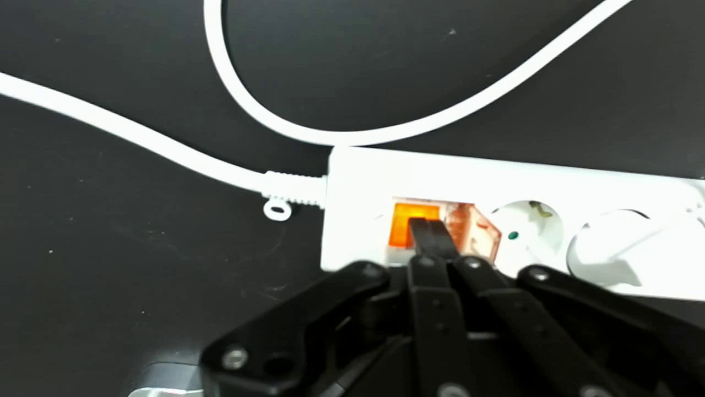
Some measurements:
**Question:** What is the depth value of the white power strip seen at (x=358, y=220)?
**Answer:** 179 millimeters.

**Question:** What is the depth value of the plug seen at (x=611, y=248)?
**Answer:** 171 millimeters.

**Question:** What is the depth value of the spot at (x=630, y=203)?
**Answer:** 177 millimeters.

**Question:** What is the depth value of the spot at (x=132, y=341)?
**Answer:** 243 millimeters.

